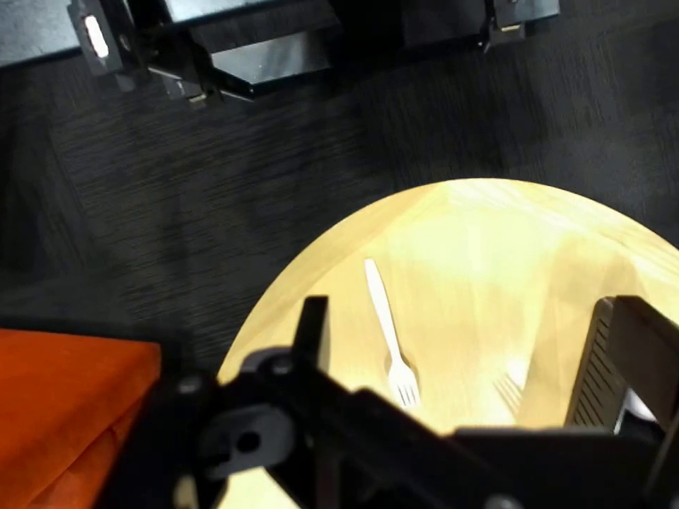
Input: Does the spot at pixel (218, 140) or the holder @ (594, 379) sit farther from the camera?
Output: spot at pixel (218, 140)
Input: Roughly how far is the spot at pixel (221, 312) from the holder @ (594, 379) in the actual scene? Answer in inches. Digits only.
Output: 32.5
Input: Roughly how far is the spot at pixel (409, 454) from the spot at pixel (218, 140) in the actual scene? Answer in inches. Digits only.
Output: 42.1
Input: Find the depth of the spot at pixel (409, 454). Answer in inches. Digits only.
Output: 3.2
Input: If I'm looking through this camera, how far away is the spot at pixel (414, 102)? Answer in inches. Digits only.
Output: 41.9
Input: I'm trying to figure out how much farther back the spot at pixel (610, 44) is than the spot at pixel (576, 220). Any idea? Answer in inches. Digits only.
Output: 19.8
